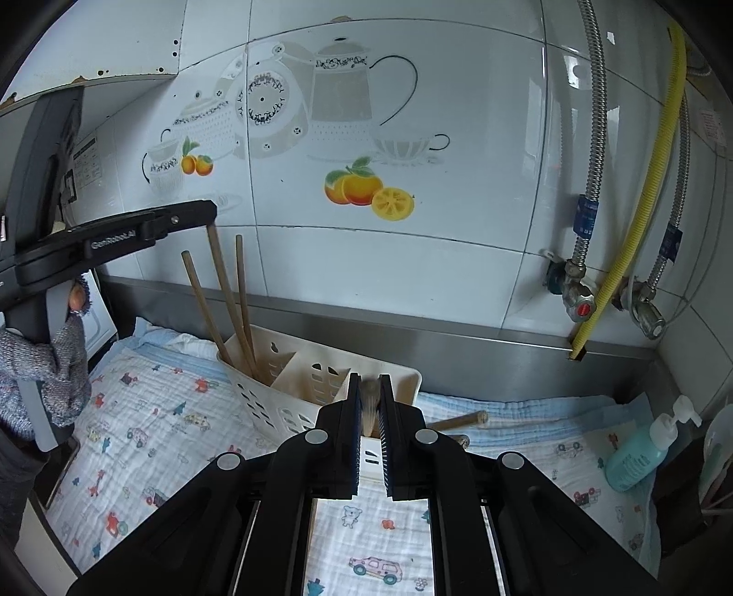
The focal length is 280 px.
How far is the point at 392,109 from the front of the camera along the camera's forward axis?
0.227 metres

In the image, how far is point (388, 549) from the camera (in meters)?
0.214

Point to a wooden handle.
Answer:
(369, 404)

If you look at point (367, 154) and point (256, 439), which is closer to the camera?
point (367, 154)

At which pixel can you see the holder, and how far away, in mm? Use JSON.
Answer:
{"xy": [316, 381], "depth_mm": 298}

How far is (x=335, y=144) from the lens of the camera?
260 millimetres

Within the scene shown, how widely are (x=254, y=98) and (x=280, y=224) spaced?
16.7cm

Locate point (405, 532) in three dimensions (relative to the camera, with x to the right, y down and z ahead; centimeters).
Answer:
(4.2, 23.4, 23.0)

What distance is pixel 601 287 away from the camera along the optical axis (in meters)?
0.263

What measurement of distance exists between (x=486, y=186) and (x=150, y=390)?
567 mm

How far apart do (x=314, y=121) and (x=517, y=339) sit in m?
0.352

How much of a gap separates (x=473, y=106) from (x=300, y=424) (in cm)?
35.2

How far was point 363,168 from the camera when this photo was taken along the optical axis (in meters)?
0.270

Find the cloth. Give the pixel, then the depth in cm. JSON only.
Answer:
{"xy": [151, 427], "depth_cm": 30.8}

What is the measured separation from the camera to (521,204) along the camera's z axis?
251 mm

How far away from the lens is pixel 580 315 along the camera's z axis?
0.736 feet

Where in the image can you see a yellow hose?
[641, 206]

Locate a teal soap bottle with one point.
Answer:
(637, 459)

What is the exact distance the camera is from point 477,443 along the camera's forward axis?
0.319 meters

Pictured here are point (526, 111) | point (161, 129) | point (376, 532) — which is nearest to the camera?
point (526, 111)

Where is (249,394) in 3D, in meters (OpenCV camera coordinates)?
(-0.118, 0.084, 0.262)

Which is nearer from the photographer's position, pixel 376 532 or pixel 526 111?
pixel 526 111
